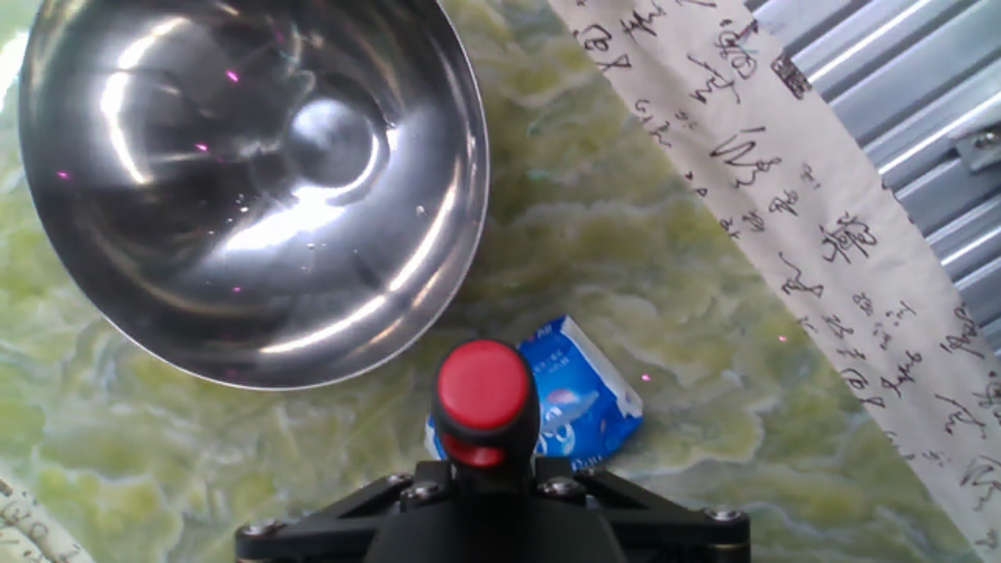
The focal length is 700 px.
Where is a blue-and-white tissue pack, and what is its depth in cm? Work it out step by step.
Pixel: (588, 401)
Opposite edges: (520, 344), (612, 454)
Size in the image = √((612 − 520)² + (454 − 344)²) = 143 px
Real size ≈ 10.4 cm
Depth = focal length × real size / size in the image = 700 × 10.4 / 143 = 50.9 cm
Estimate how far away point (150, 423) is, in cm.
60.1
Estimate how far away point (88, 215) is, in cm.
42.3
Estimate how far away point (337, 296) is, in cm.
47.8
